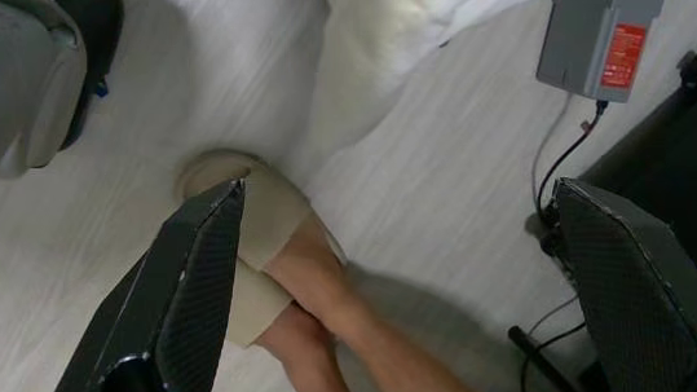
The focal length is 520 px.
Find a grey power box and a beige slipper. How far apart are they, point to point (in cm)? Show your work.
Grey power box: at (601, 23), depth ≈ 67.5 cm
Beige slipper: at (269, 238), depth ≈ 62.1 cm
Offset in the image plane ≈ 49.9 cm
Depth offset = 67.5 - 62.1 = 5.4 cm
Straight-line distance = √(offset in the image plane² + depth offset²) = √(49.9² + 5.4²) = 50.2 cm
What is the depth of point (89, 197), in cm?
61.3
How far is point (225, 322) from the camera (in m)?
0.096
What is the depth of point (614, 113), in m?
0.817
